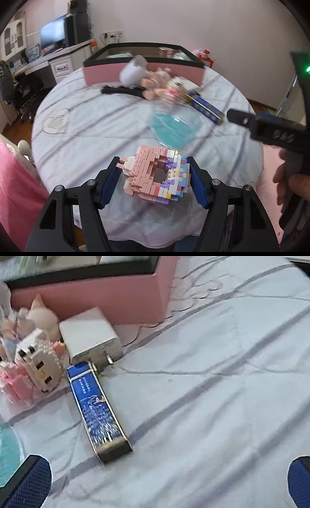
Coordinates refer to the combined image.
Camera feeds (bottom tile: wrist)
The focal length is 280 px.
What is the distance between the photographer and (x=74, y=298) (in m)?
0.232

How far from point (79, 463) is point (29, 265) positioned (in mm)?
277

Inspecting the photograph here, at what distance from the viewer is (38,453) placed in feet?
0.558

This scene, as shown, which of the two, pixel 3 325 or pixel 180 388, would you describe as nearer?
pixel 180 388

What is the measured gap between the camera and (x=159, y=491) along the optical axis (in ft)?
0.466

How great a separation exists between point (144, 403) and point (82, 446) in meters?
0.048

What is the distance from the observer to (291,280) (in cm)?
26.0

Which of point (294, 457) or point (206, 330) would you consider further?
point (206, 330)

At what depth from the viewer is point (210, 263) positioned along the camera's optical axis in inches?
11.74

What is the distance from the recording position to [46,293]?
0.232 metres

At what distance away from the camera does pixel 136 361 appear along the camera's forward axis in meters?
0.212

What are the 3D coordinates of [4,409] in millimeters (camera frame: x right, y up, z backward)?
(-118, -21, -200)

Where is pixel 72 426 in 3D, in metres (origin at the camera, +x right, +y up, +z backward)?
(-0.054, -0.029, -0.182)

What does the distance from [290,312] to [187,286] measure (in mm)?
105

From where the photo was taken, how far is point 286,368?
0.606 feet

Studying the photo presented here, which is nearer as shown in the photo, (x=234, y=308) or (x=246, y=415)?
(x=246, y=415)

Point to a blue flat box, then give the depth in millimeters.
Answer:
(99, 418), 166 millimeters

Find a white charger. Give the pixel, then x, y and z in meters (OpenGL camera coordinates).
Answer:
(92,335), at (-0.047, 0.035, -0.211)

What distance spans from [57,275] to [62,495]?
17.3cm
